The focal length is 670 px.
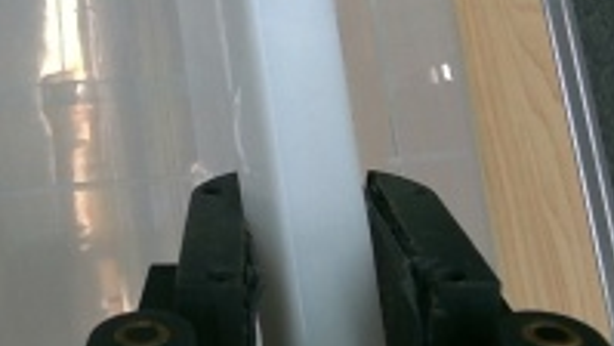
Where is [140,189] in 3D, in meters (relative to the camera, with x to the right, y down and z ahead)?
(-0.080, 0.008, 0.317)

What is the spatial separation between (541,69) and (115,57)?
25.6cm

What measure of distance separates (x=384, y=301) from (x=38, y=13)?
276mm

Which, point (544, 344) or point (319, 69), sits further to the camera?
point (319, 69)

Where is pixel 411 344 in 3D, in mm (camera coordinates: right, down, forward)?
(12, 20, 80)

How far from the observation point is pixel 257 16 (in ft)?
0.298

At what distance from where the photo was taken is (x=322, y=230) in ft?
0.289

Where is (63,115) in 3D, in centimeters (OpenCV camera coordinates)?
(-11.5, -2.7, 30.8)

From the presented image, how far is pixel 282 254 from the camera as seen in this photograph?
0.286 feet

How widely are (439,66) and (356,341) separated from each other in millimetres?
327

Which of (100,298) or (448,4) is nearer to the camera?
(100,298)

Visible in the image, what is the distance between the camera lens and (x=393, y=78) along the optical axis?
1.254ft

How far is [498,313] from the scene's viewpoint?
77 mm

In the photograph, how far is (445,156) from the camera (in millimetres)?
389

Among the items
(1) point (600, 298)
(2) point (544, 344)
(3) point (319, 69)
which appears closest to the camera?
(2) point (544, 344)

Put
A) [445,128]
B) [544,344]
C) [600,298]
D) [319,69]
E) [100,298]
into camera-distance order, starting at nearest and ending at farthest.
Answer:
1. [544,344]
2. [319,69]
3. [100,298]
4. [445,128]
5. [600,298]

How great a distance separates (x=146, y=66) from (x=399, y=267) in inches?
10.42

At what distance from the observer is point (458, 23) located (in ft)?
1.323

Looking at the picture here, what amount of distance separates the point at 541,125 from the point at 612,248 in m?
0.870

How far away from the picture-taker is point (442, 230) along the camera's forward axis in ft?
0.294

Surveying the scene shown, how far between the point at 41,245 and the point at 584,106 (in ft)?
3.604

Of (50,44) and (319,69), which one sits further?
(50,44)

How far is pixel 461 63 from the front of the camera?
0.400 meters
